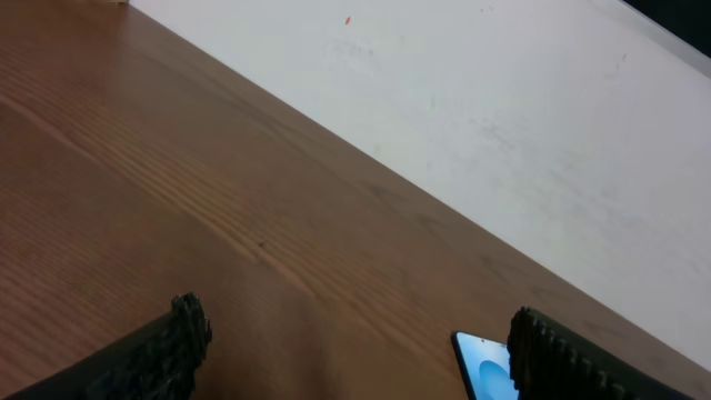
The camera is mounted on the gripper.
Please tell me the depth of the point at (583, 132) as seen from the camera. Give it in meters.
0.536 meters

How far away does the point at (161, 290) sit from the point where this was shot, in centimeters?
25.3 centimeters

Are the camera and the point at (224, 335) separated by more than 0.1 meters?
Yes

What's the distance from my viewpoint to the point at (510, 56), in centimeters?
51.4 centimeters

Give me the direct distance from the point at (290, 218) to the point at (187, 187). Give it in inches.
4.2 inches

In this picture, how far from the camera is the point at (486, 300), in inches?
17.9 inches

